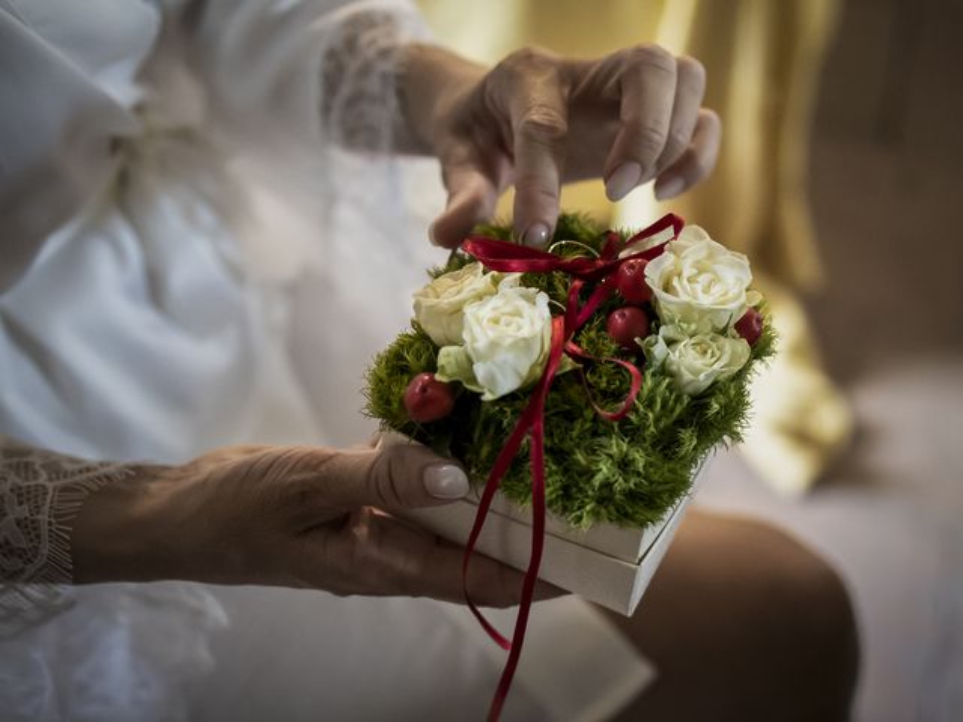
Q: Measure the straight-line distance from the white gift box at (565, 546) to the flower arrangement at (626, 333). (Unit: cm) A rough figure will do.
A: Around 8 centimeters
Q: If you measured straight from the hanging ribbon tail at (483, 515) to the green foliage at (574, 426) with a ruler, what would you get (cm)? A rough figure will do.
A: Around 4 centimeters
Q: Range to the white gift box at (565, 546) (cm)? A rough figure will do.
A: Around 45 centimeters
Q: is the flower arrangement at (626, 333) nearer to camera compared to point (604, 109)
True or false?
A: True
